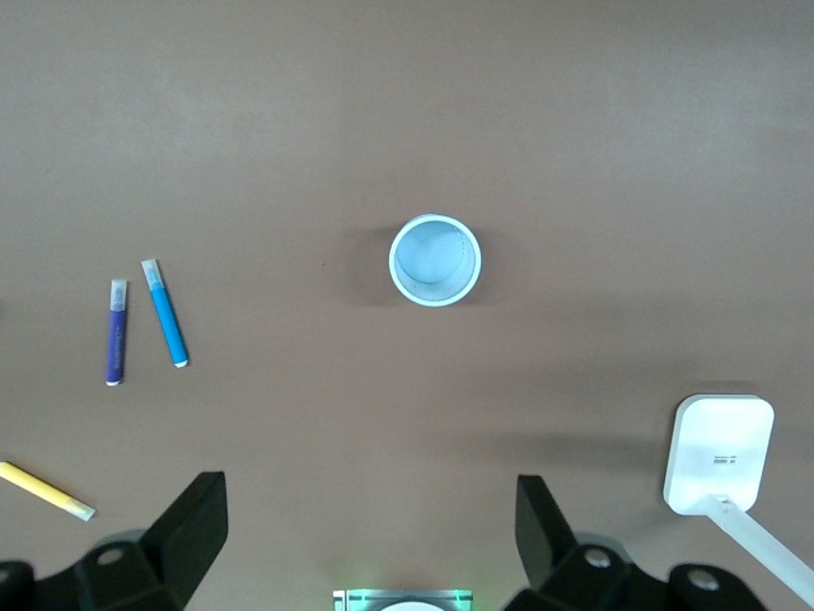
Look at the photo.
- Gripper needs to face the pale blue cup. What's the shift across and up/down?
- Right: 4.5 cm, up: 6.5 cm.
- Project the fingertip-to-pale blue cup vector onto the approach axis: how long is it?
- 40.6 cm.
